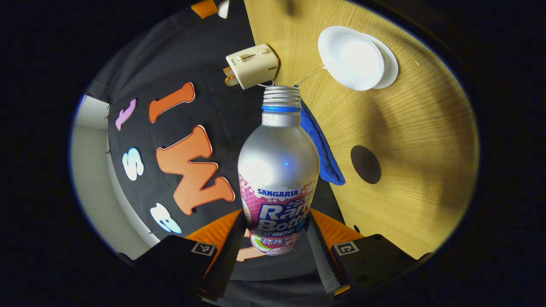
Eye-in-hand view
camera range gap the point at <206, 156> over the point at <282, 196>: 40.6 cm
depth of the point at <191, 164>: 48.1 cm
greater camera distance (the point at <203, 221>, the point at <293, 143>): the point at <203, 221>
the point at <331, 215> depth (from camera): 49.0 cm
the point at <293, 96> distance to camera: 7.9 cm
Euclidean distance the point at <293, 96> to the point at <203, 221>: 63.0 cm
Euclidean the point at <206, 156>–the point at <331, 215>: 58.1 cm
